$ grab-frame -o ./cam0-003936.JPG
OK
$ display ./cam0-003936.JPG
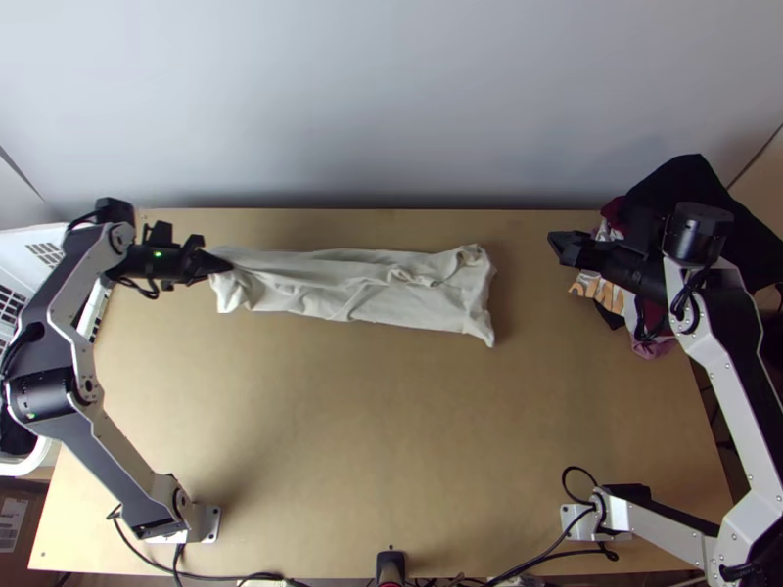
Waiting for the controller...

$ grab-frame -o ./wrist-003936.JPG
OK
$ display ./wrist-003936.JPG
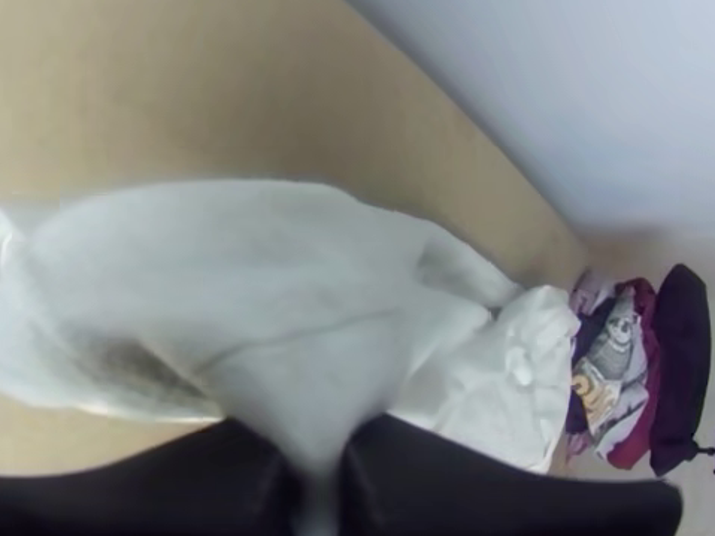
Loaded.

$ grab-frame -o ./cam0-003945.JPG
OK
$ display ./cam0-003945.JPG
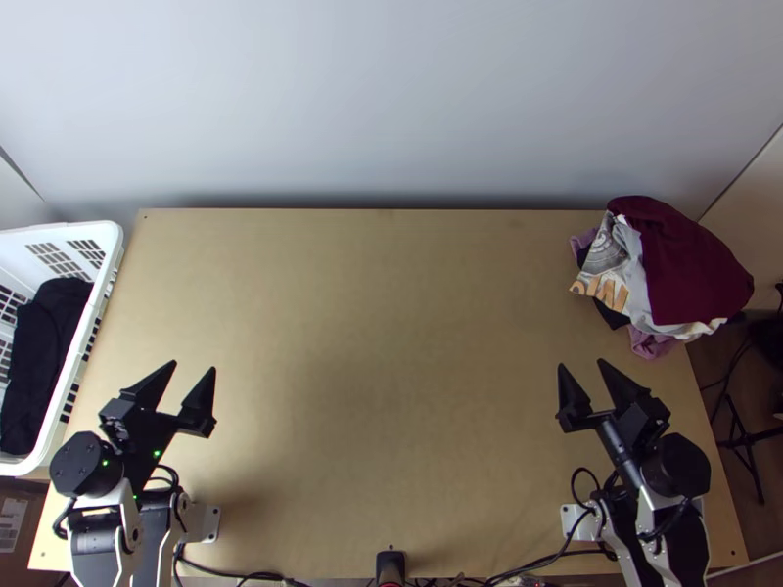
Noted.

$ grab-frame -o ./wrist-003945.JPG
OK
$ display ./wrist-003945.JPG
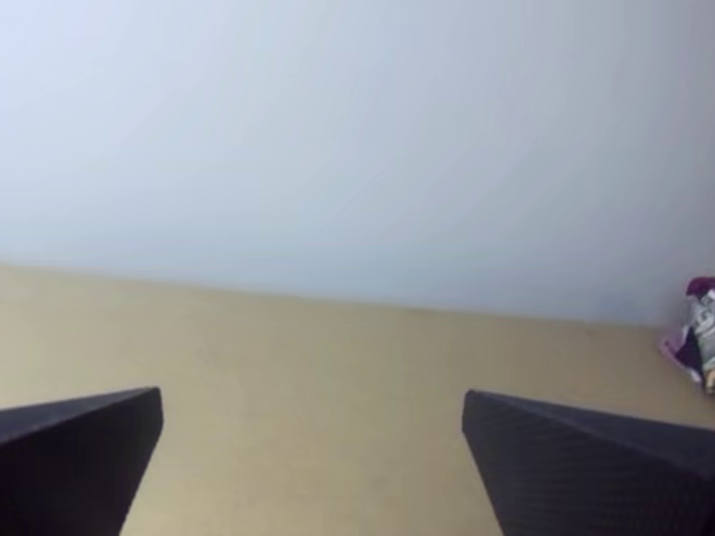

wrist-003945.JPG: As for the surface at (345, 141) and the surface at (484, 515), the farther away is the surface at (345, 141).
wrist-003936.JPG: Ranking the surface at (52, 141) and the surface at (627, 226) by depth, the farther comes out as the surface at (627, 226).
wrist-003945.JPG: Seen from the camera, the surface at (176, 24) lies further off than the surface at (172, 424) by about 22.4 cm.
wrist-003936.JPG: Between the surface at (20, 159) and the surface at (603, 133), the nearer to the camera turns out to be the surface at (20, 159).
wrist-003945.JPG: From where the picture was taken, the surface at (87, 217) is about 62.1 cm away.
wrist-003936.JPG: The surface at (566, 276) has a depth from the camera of 74.5 cm.
